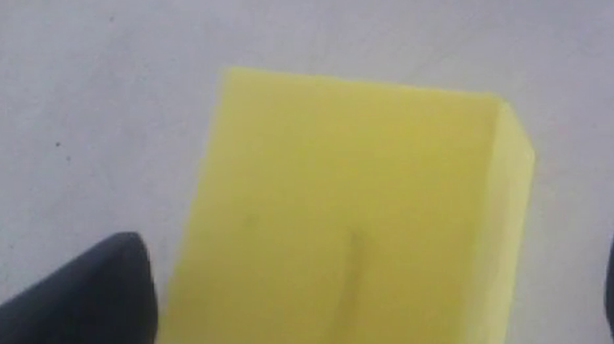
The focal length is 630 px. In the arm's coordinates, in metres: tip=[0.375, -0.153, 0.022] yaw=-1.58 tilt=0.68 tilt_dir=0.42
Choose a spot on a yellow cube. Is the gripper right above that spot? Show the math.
Yellow cube: pixel (341, 193)
Where the gripper would land: (368, 297)
Gap right in the image ≈ -0.003 m
Gap up in the image ≈ 0.019 m
Image right, in the arm's axes = (cos(yaw), sin(yaw)) = (cos(-1.58), sin(-1.58)) = (-0.009, -1.000)
Image up, in the arm's axes = (-sin(yaw), cos(yaw)) = (1.000, -0.009)
Move = gap right × image right + gap up × image up = -0.003 × (-0.009, -1.000) + 0.019 × (1.000, -0.009) = (0.019, 0.003) m
Target = tip + move = (0.375, -0.153) + (0.019, 0.003) = (0.394, -0.150) m
Length of the move = √(0.019² + 0.003²) = 0.019 m
Lined up (within 0.02 m)? 0.019 < 0.02, so yes
